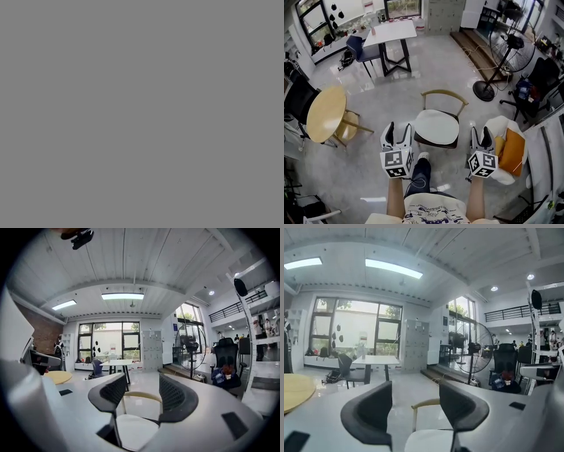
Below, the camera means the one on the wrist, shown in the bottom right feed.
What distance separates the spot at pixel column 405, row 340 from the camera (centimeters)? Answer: 284 centimeters
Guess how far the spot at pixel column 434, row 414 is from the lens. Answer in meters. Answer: 1.11 meters
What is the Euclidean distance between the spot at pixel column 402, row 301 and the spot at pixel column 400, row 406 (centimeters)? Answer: 345 centimeters
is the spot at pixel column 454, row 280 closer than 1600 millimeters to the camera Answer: No
